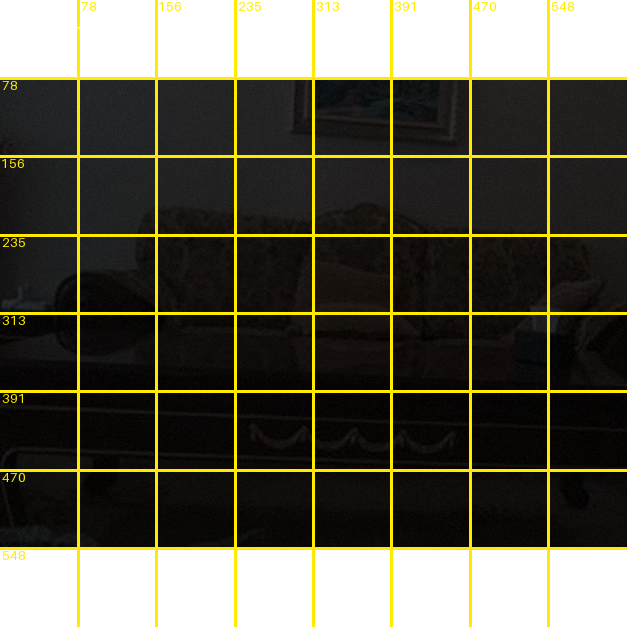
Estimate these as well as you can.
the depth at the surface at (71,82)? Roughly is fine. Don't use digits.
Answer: three hundred eighty centimetres
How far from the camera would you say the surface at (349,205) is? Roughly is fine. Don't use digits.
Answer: three hundred seventy-seven centimetres
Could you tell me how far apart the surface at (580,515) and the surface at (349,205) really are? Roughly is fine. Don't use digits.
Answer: one hundred ninety-seven centimetres
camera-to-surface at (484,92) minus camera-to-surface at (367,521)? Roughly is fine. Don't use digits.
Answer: one hundred forty-nine centimetres
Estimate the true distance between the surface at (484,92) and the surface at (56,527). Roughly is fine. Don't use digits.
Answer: two hundred seventy-three centimetres
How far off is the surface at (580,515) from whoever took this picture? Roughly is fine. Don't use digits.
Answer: two hundred thirty-two centimetres
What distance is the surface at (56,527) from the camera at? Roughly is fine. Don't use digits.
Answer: two hundred thirteen centimetres
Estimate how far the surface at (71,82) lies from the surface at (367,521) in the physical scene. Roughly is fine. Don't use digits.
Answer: two hundred sixty-one centimetres
